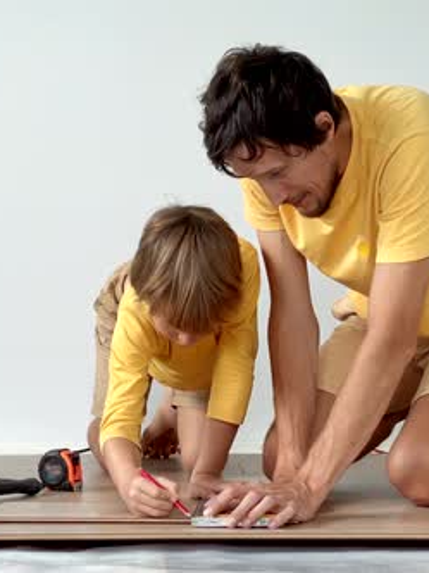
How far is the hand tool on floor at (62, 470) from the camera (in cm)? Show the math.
Opposite edges: (37, 470), (82, 470)
Physical span: about 9.0 cm
Span in pixels = 82 - 37 = 45 px
Focal length: about 1240 px
Distance = focal length * physical span / span in pixels = 1240 * 9.0 / 45 = 248.0 cm
